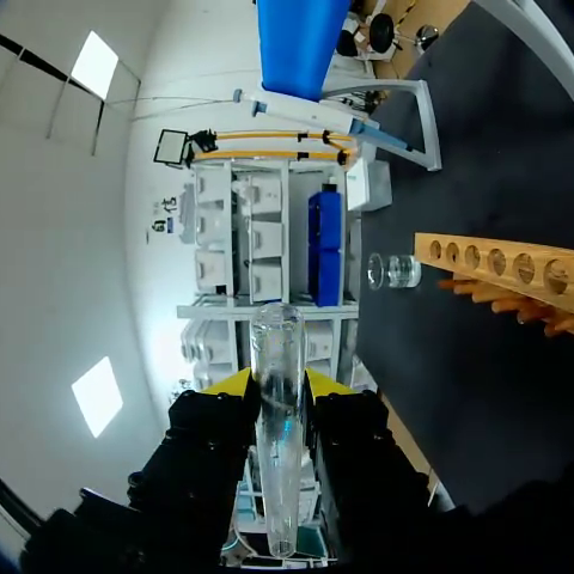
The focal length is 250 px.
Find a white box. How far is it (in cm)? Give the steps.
Position in the image: (266, 236)
Edges: (266, 221), (266, 257)
Apparent size = 257 - 221 = 36 px
Real size: about 25.2 cm
Depth = focal length * real size / apparent size = 250 * 25.2 / 36 = 175.0 cm
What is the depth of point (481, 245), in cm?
15.8
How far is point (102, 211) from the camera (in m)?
1.92
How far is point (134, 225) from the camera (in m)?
2.32
